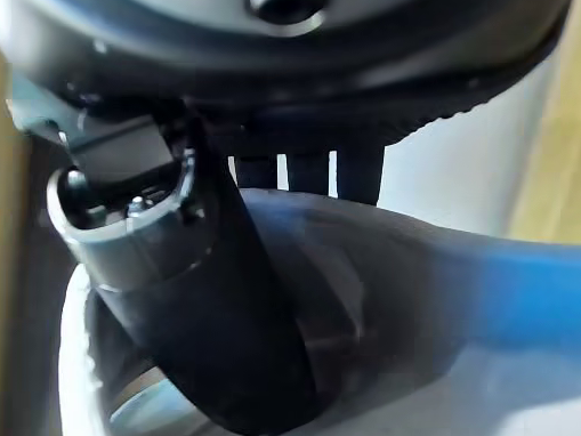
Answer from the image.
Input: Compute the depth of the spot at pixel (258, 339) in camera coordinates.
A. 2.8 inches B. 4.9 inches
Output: A.
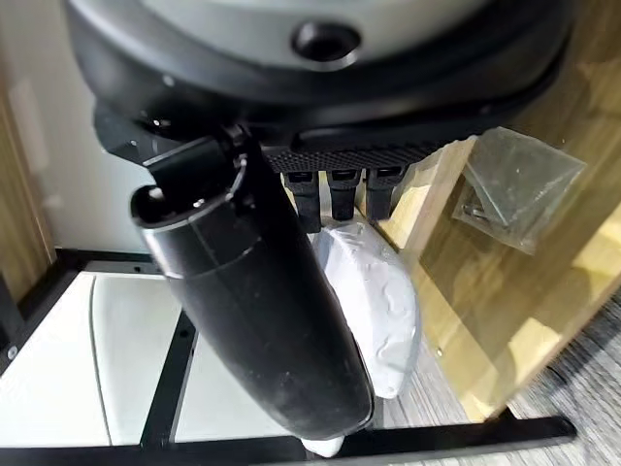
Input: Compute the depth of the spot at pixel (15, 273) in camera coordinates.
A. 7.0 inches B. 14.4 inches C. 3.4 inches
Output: B.
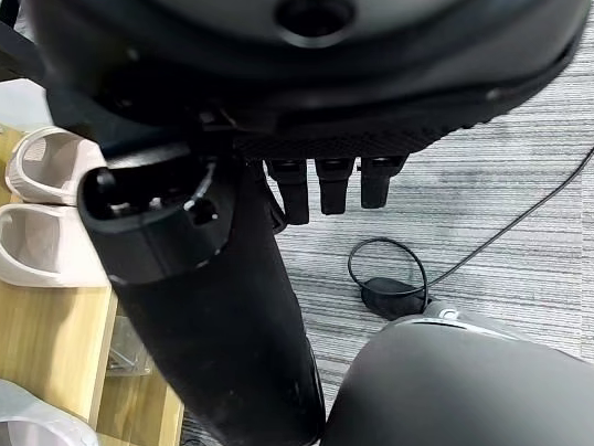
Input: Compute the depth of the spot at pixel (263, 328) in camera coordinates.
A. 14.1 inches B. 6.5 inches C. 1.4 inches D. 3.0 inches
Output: D.
